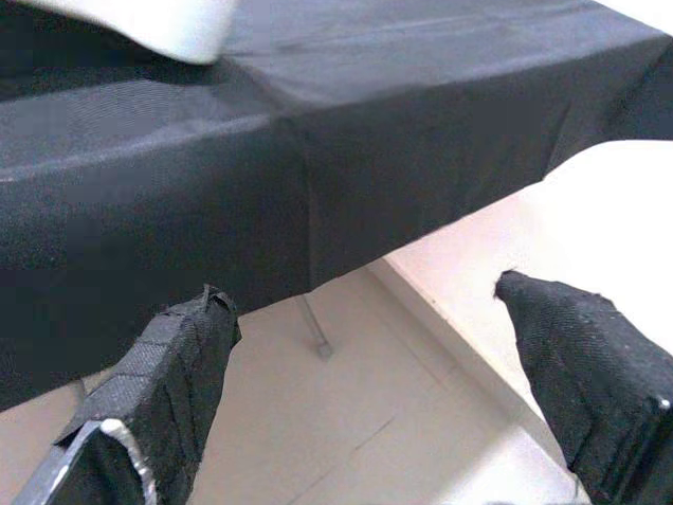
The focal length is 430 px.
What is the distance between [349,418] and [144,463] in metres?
0.85

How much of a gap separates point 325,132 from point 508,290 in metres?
0.14

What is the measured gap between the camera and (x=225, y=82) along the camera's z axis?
0.686 feet

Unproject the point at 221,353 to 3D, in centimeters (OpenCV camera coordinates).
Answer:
(-2.5, 2.2, 9.5)

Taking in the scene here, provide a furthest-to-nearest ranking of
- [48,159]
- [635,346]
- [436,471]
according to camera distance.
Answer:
[436,471] → [48,159] → [635,346]

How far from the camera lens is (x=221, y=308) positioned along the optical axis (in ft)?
0.31

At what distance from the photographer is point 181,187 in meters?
0.18

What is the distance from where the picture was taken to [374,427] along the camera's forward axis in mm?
860

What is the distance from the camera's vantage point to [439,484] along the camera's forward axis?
2.688 ft

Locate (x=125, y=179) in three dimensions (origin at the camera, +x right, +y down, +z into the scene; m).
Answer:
(-0.082, -0.028, 0.167)

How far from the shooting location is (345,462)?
0.81 m

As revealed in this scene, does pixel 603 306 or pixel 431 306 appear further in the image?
pixel 431 306

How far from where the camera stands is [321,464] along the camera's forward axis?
80.3 centimetres

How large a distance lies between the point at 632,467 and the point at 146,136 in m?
0.18

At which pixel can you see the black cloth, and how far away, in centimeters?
[315, 158], 21.2 centimeters

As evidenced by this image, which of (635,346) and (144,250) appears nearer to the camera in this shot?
(635,346)

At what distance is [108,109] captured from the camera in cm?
17.9

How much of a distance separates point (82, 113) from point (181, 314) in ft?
0.46
